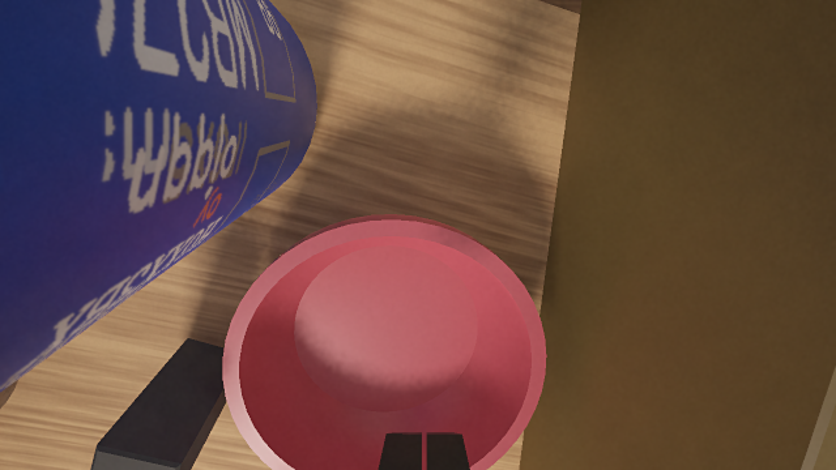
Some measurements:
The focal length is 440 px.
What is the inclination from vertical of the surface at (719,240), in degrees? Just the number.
0

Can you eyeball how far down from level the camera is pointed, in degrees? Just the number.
74

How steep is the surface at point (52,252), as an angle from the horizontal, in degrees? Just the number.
90

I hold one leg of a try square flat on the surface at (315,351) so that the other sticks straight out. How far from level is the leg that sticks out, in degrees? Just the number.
90

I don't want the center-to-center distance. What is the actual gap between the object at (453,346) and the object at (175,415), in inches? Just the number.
0.2

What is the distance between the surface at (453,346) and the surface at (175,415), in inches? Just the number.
3.3

